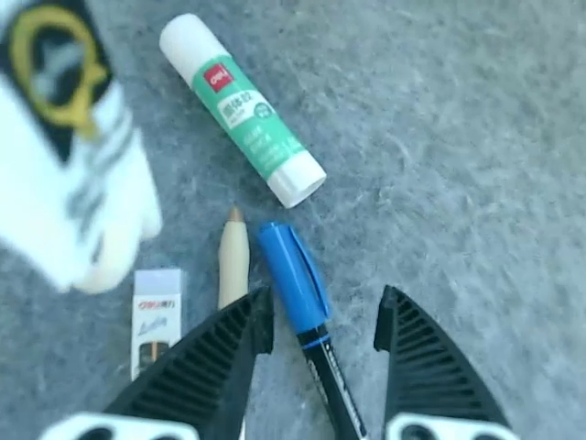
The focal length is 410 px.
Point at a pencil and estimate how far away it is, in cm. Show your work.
Location: (233, 258)
Opposite edges: (219, 257), (249, 257)
Size in pixels = 249 - 219 = 30 px
Actual size ≈ 1.1 cm
Distance = focal length × actual size / size in pixels = 410 × 1.1 / 30 = 15.0 cm
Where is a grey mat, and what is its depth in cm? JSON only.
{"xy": [458, 137], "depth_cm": 18.1}
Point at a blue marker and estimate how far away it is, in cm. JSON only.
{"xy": [298, 276], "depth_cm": 15.4}
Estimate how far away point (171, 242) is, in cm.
15.8
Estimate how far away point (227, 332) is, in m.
0.103
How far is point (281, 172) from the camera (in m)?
0.153
